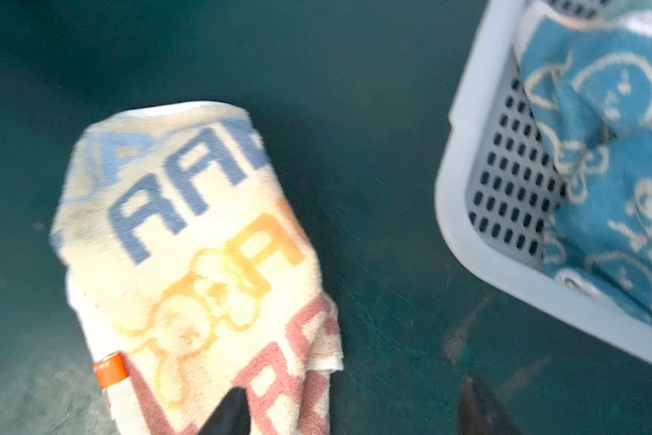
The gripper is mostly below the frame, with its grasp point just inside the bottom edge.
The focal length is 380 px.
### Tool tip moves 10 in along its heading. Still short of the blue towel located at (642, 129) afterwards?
nope

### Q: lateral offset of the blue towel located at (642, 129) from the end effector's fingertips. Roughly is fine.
7 in right

